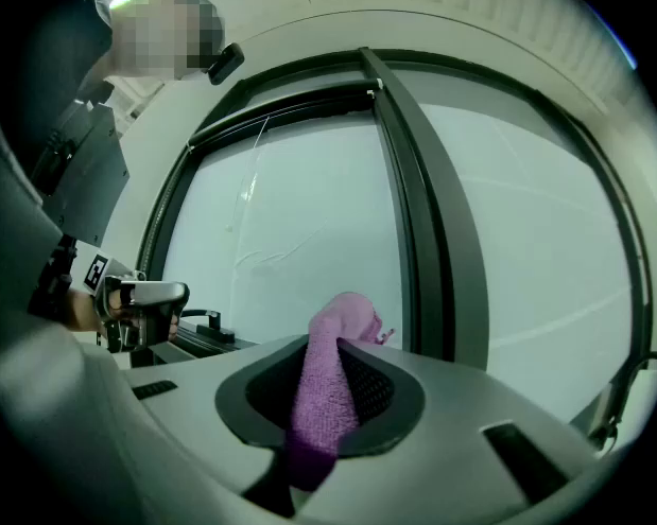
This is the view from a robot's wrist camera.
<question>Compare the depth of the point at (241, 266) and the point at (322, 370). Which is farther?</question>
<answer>point at (241, 266)</answer>
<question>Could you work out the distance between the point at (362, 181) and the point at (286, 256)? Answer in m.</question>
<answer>0.246</answer>
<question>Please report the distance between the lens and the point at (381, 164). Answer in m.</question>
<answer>0.339</answer>
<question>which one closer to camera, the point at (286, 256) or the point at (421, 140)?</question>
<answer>point at (421, 140)</answer>
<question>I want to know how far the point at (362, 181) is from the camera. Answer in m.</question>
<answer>0.343</answer>
